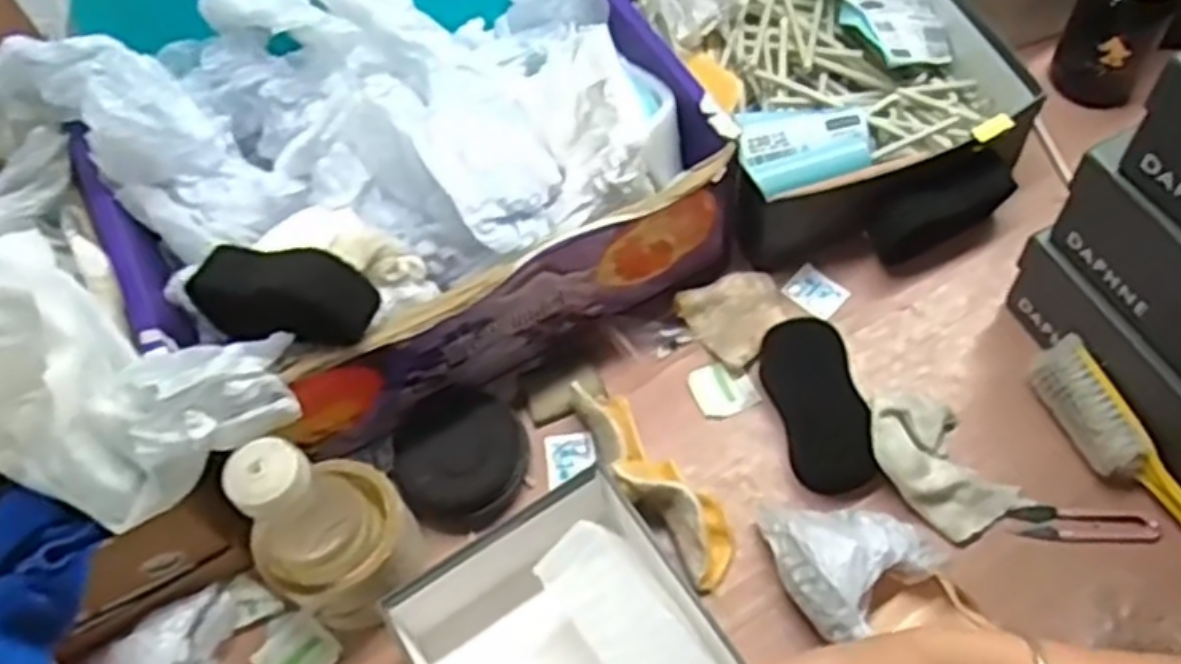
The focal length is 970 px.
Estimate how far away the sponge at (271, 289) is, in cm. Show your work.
Endpoints: (184, 289), (380, 301)
Physical size: about 12.1 cm
Size in pixels = sqrt((380 - 184)^2 + (301 - 289)^2) = 196 px
Distance from the camera = focal length * physical size / size in pixels = 970 * 12.1 / 196 = 59.9 cm
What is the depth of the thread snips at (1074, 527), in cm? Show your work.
Endpoints: (1007, 521), (1161, 531)
Physical size: about 10.9 cm
Size in pixels = sqrt((1161 - 1007)^2 + (531 - 521)^2) = 154 px
Distance from the camera = focal length * physical size / size in pixels = 970 * 10.9 / 154 = 68.7 cm
